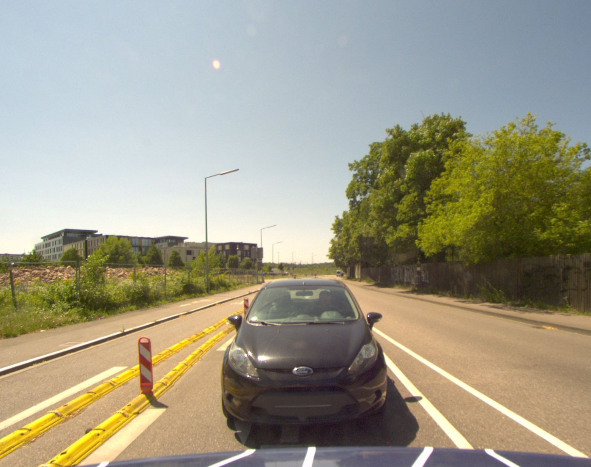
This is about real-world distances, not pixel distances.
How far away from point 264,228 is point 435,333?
45.8 metres

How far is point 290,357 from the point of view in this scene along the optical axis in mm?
3257

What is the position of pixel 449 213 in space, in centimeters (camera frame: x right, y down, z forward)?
(848, -105, 1877)

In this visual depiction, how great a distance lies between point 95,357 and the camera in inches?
284

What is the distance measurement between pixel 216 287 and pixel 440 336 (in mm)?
21589

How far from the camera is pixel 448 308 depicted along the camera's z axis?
1527 cm

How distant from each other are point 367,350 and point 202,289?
2272 centimetres

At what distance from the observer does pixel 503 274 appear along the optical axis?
15.4m

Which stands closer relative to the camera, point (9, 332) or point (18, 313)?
point (9, 332)

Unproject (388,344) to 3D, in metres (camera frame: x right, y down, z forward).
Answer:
(2.15, 2.54, 7.57)

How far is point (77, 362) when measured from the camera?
683 centimetres

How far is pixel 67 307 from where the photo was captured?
11.9m

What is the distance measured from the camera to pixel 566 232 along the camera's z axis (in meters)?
11.8

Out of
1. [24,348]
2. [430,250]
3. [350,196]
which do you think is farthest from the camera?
[350,196]

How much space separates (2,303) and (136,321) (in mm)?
6047

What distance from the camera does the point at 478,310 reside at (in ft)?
44.8

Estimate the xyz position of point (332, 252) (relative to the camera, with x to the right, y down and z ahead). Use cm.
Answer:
(750, 375, 6700)

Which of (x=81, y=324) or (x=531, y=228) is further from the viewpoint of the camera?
(x=531, y=228)

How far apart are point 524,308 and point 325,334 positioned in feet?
42.6

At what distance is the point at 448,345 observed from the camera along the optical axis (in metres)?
7.51

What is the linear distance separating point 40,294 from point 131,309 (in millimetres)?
3109

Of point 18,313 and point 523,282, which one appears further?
point 523,282

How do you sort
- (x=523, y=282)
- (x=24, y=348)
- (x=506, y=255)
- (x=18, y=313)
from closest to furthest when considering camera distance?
(x=24, y=348) < (x=18, y=313) < (x=523, y=282) < (x=506, y=255)
